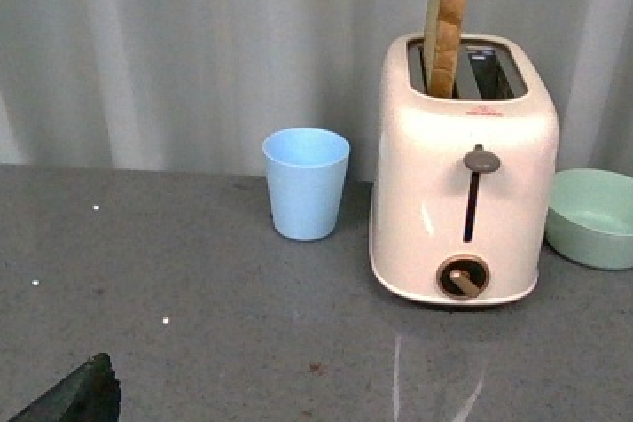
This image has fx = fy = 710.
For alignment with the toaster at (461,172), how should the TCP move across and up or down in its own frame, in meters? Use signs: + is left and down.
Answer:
-0.075, 0.142
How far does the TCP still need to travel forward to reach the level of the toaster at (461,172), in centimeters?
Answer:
37.0
